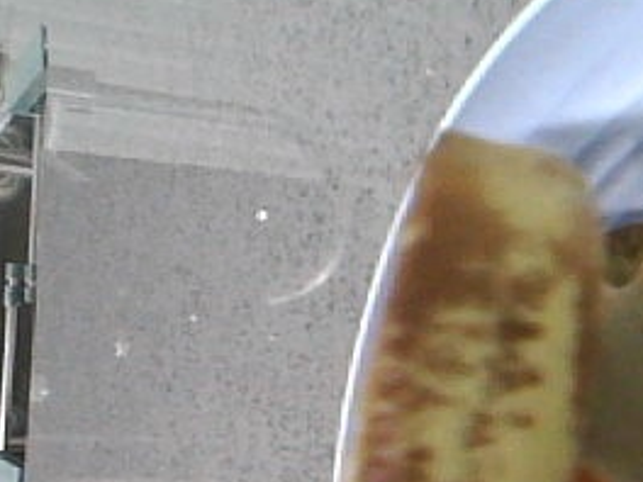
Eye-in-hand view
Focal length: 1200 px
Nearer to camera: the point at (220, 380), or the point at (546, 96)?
the point at (546, 96)
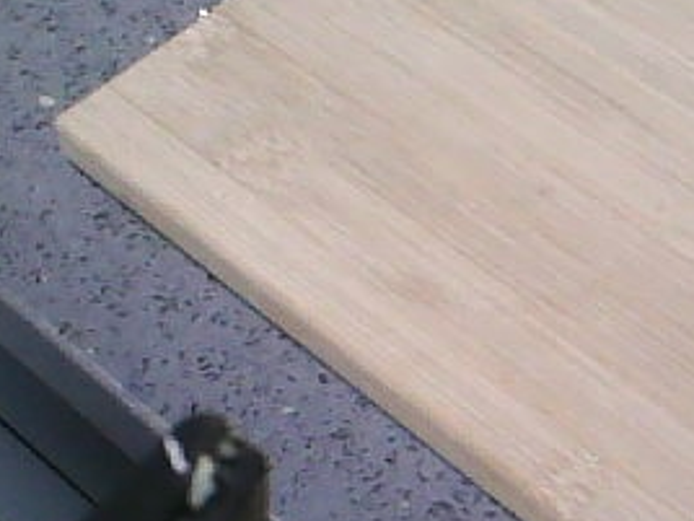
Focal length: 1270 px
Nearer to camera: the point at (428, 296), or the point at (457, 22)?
the point at (428, 296)
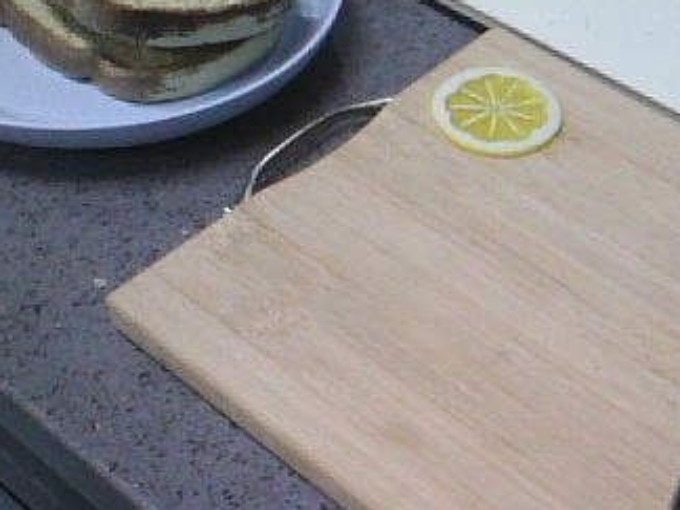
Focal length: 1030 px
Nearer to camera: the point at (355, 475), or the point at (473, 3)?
the point at (355, 475)
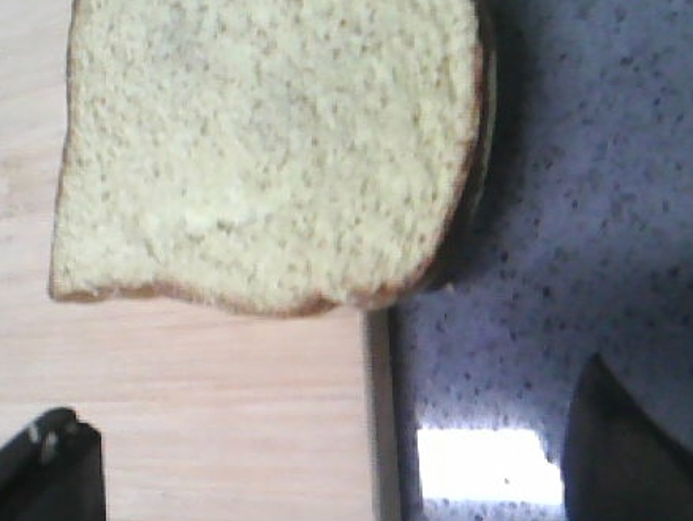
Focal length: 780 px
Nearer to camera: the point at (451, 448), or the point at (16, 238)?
the point at (451, 448)
